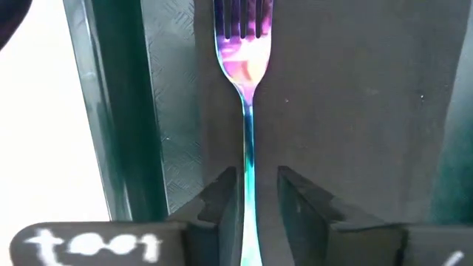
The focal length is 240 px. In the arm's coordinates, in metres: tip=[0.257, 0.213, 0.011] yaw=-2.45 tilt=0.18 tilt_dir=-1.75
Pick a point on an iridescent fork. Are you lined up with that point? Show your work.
Iridescent fork: at (247, 111)
Where the gripper would land: (255, 168)
Error right in the image ≈ -0.004 m
Error up in the image ≈ 0.029 m
Image right, in the arm's axes = (cos(yaw), sin(yaw)) = (cos(-2.45), sin(-2.45)) = (-0.770, -0.638)
Image up, in the arm's axes = (-sin(yaw), cos(yaw)) = (0.638, -0.770)
Move = error right · image right + error up · image up = -0.004 · (-0.770, -0.638) + 0.029 · (0.638, -0.770) = (0.022, -0.020) m
New position = tip + move = (0.257, 0.213) + (0.022, -0.020) = (0.279, 0.193) m
Distance to move = √(0.022² + (-0.020)²) = 0.030 m
Lined up (within 0.02 m)? 0.030 ≥ 0.02, so no
